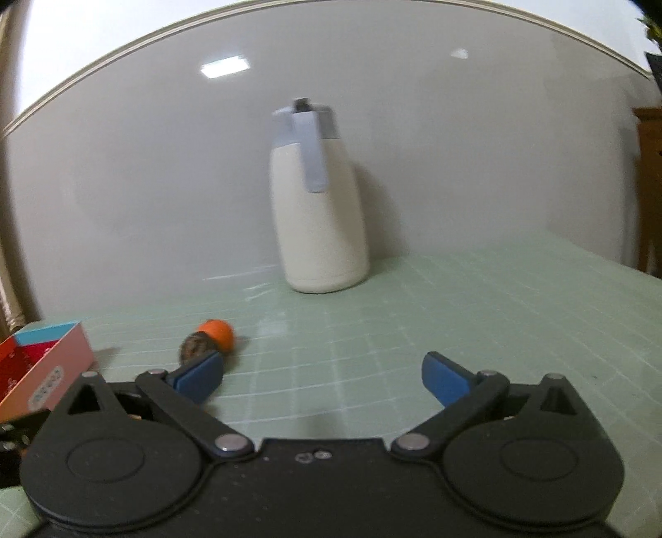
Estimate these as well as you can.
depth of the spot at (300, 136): 32 centimeters
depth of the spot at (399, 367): 24 centimeters
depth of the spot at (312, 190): 33 centimeters
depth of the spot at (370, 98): 46 centimeters
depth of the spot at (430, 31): 41 centimeters
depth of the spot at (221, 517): 4 centimeters
